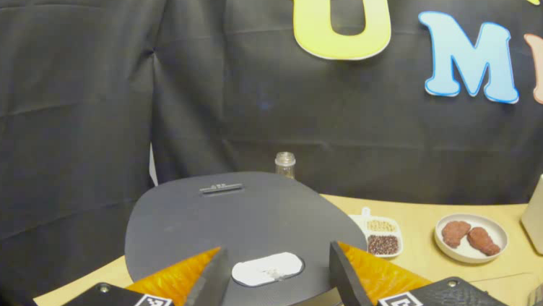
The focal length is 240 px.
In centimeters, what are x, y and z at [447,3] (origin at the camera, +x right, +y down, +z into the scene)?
(57.4, -53.9, 42.3)

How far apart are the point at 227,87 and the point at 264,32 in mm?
249

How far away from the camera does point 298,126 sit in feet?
2.323

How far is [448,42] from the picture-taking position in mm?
467

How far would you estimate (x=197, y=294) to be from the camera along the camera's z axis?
0.088 meters

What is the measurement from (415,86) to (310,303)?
26.41 inches

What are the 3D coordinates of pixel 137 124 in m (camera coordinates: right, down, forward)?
(-0.506, -0.111, 0.759)

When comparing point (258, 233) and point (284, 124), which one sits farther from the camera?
point (284, 124)

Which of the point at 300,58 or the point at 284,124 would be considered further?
the point at 284,124

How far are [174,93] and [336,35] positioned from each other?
63.1 centimetres

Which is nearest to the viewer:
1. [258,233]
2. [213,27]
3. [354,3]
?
[258,233]

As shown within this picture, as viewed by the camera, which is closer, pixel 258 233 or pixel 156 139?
pixel 258 233

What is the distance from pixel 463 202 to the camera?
562 millimetres

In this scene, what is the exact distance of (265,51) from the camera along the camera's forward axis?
26.49 inches

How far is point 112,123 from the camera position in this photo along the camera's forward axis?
0.673 m

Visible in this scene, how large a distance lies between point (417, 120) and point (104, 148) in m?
1.028

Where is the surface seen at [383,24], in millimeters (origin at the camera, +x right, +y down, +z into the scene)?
(329, -425, 521)

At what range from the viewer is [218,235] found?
18.3cm

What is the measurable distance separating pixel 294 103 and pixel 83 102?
718mm

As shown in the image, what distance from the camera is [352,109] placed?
63.8 cm

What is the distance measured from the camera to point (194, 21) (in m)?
0.715

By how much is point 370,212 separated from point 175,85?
831 millimetres

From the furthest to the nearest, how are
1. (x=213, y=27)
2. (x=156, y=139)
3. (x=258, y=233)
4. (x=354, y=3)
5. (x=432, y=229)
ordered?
(x=156, y=139)
(x=213, y=27)
(x=354, y=3)
(x=432, y=229)
(x=258, y=233)
